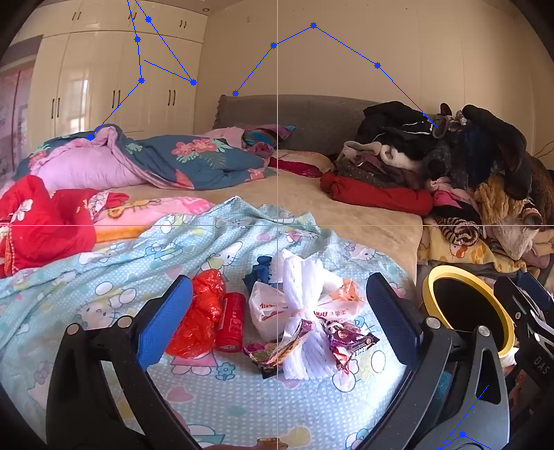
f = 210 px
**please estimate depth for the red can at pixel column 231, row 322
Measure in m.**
Around 0.243m.

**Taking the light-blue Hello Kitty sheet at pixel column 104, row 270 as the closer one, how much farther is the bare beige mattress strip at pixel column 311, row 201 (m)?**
Around 0.546m.

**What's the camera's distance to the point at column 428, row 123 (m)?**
Around 0.814m.

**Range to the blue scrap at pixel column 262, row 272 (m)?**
Around 0.298m.

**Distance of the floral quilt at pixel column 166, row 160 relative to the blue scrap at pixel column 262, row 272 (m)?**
Around 0.801m.

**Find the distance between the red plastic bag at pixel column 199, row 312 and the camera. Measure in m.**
Around 0.238m.

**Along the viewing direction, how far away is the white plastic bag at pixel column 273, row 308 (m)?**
Around 0.248m.

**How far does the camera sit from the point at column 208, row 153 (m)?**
Around 0.903m.

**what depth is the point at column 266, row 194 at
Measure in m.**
Around 0.869m.

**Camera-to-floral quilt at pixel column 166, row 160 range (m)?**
Around 0.842m.

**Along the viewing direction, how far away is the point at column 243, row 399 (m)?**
Around 0.164m.

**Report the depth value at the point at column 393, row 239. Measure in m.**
Around 0.568m.

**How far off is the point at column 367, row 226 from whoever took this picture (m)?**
Around 0.654m.

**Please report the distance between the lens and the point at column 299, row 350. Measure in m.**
Around 0.192m.

